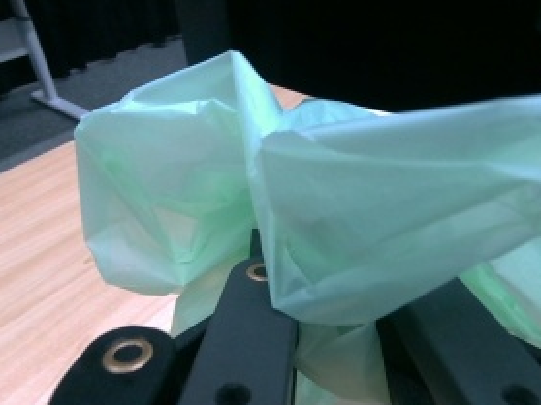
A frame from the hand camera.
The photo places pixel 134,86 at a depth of 2160 mm.
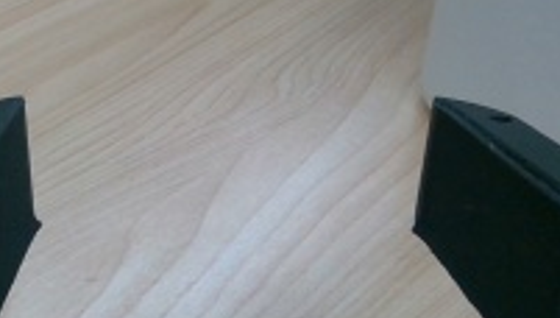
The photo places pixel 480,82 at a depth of 242 mm.
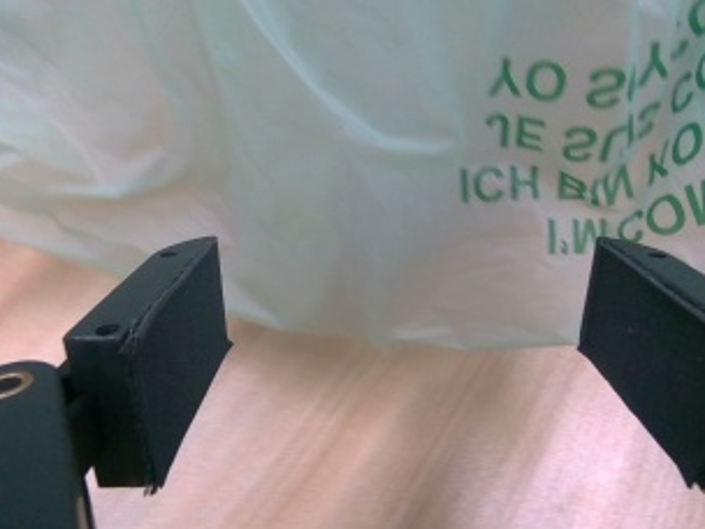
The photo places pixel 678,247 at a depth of 107 mm.
